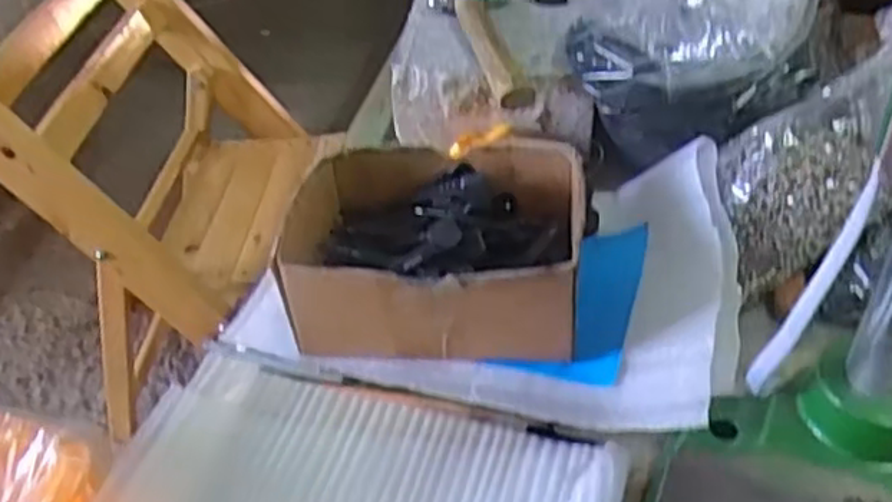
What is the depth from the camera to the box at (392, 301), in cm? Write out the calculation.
Edge pixels: (272, 254), (579, 252)
Real size across the line of sight ≈ 18.1 cm
Apparent size = √((579 − 272)² + (254 − 252)²) = 307 px
Focal length ≈ 880 px
Depth = focal length × real size / apparent size = 880 × 18.1 / 307 = 51.9 cm
